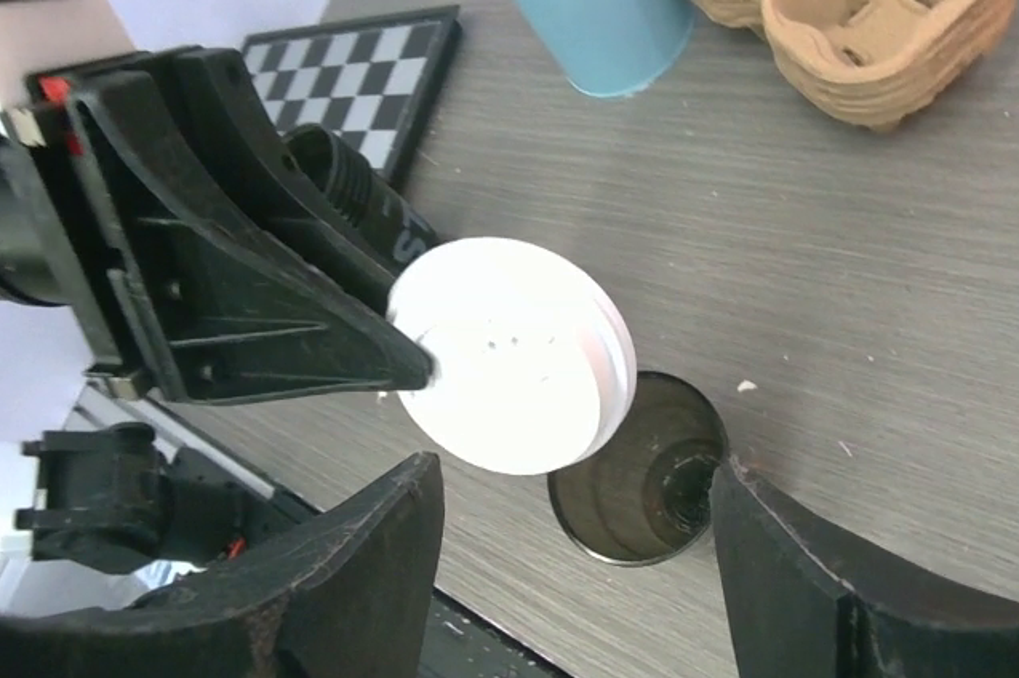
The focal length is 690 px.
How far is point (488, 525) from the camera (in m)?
0.449
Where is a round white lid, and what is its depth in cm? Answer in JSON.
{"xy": [506, 312], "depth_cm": 22.2}
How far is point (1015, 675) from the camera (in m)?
0.048
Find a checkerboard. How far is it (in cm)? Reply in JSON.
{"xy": [346, 75], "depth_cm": 63.2}
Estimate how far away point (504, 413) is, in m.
0.240
